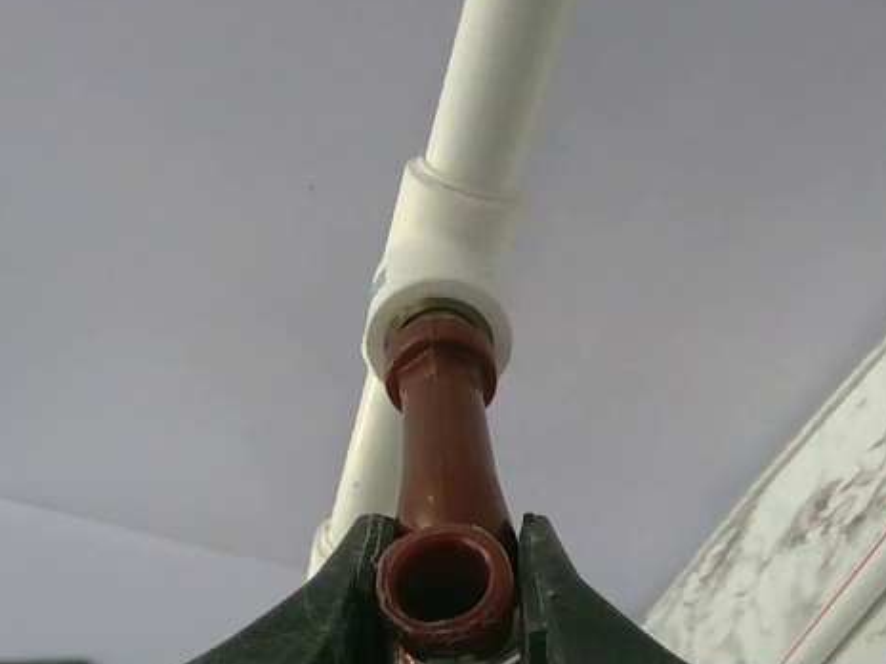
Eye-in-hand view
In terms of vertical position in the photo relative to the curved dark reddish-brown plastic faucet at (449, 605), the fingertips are further up.
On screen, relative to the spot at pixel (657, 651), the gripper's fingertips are higher.
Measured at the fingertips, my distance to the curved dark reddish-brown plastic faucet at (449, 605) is 30 mm.
